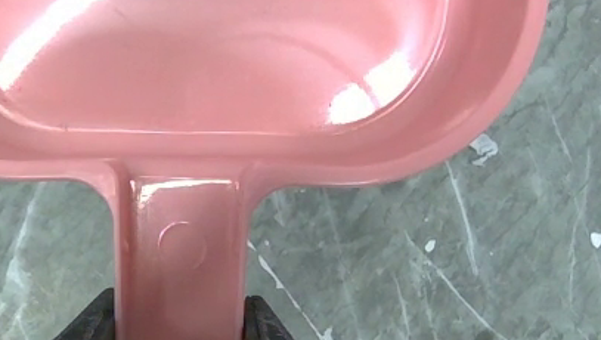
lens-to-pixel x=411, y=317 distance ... 0.373 m
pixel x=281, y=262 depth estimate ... 0.360 m
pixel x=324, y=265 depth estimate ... 0.366 m
